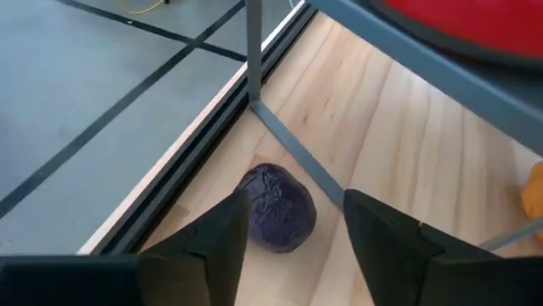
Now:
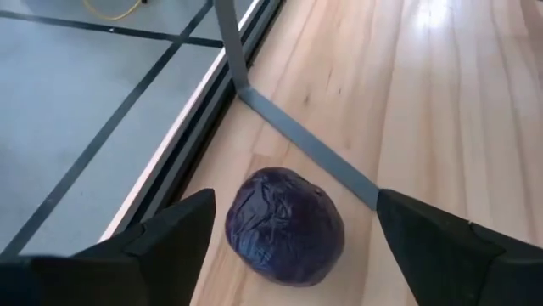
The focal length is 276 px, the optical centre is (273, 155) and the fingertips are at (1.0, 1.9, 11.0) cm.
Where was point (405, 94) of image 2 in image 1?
[382, 129]
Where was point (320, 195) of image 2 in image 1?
[303, 189]
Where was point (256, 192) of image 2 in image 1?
[258, 177]
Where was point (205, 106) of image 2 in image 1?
[222, 112]
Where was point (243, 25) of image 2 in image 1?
[265, 48]
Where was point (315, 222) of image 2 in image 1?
[296, 203]
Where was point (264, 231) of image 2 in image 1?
[260, 203]
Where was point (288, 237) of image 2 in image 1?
[277, 210]
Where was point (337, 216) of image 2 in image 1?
[313, 205]
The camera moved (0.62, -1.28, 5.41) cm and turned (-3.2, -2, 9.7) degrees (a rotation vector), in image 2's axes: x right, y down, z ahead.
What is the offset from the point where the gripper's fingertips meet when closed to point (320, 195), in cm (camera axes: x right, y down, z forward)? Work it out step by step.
Same point in image 1: (303, 189)
Lens distortion: small
Corrected for the turn = (303, 189) rotated by (3.2, 2, -9.7) degrees = (317, 167)
Disparity in y = 167 − 195 = -28 px
Pixels from centre = 167 − 155 = 12 px
Depth = (focal length × move down − pixels from centre × move ahead) / disparity = (276 × (-1.28) − 12 × 5.41) / (-28) = (-353.28 − 64.92) / (-28) = -418.2 / (-28) = 14.9 cm
Right of the camera = (x − centre x) × depth / focal length = (320 − 273) × 14.9 / 276 = 2.5 cm
Down from the camera = (y − centre y) × depth / focal length = (195 − 155) × 14.9 / 276 = 2.2 cm
Offset = (right, down, depth) − fingertips = (2.5, 2.2, 14.9) − (1.0, 1.9, 11.0) = (1.5, 0.3, 3.9) cm
Between the fingers? no
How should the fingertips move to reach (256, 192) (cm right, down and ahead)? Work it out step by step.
Same point in image 1: (258, 177)
Lens distortion: small
Corrected for the turn = (258, 177) rotated by (3.2, 2, -9.7) degrees = (270, 163)
Disparity in y = 163 − 192 = -29 px
Pixels from centre = 163 − 155 = 8 px
Depth = (focal length × move down − pixels from centre × move ahead) / disparity = (276 × (-1.28) − 8 × 5.41) / (-29) = (-353.28 − 43.28) / (-29) = -396.56 / (-29) = 13.7 cm
Right of the camera = (x − centre x) × depth / focal length = (256 − 273) × 13.7 / 276 = -0.8 cm
Down from the camera = (y − centre y) × depth / focal length = (192 − 155) × 13.7 / 276 = 1.8 cm
Offset = (right, down, depth) − fingertips = (-0.8, 1.8, 13.7) − (1.0, 1.9, 11.0) = (-1.8, -0.1, 2.7) cm
Between the fingers? no
